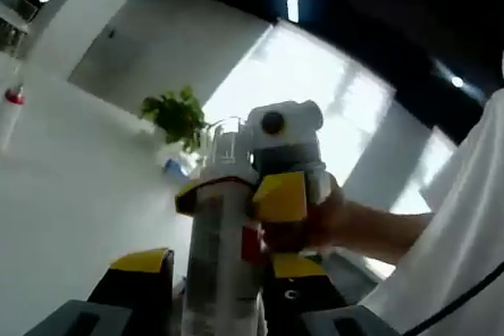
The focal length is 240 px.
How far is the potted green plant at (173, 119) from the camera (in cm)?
128.9
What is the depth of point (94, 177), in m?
0.56
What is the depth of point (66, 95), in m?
0.93
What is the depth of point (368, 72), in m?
2.37
